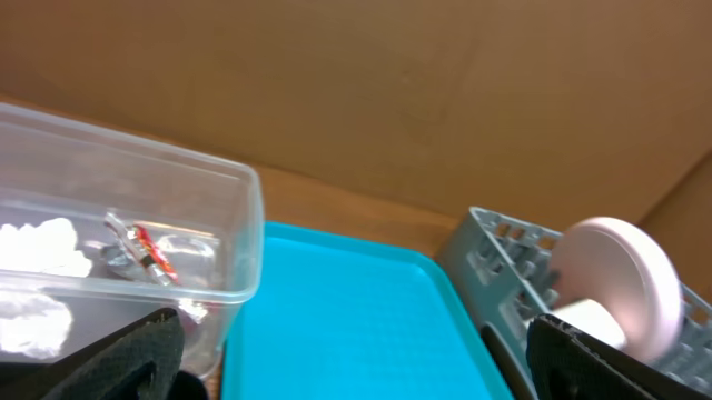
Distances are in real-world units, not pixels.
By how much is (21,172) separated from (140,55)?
0.795 ft

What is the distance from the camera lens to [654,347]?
40.1 centimetres

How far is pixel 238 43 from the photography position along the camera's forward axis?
516 mm

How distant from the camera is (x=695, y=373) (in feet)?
1.851

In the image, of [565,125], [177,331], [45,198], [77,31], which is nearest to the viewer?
[177,331]

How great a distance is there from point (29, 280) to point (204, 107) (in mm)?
410

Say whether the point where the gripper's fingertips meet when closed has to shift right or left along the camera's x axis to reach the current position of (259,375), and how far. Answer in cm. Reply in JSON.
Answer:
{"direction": "left", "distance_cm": 8.4}

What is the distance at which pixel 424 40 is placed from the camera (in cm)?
56.0

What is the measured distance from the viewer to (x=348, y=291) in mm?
450

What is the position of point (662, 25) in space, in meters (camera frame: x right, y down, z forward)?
(0.529, -0.305, 0.620)

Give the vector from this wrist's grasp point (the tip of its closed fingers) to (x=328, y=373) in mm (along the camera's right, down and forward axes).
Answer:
(-26, 132, 249)

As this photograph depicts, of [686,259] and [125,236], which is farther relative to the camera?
[686,259]

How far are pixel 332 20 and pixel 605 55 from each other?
489 mm

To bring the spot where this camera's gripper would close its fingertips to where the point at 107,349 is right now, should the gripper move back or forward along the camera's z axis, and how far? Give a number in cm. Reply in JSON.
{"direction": "back", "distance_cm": 2.6}

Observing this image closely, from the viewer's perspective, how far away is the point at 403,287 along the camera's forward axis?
500 millimetres

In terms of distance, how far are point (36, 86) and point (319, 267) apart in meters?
0.474

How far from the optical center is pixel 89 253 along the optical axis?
338 millimetres

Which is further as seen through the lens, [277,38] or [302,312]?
[277,38]

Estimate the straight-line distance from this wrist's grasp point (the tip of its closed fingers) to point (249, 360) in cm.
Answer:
26.8

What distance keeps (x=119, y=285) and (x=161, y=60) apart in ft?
1.344

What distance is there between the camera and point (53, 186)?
35.7 centimetres

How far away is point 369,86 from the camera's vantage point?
58.7 cm

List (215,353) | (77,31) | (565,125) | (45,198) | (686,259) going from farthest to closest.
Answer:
(686,259) → (565,125) → (77,31) → (45,198) → (215,353)

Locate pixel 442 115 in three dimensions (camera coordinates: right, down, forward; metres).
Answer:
(0.151, -0.153, 0.642)

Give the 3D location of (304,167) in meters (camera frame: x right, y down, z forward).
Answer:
(-0.095, -0.061, 0.653)

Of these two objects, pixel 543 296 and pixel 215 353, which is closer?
pixel 215 353

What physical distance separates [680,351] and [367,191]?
1.923 ft
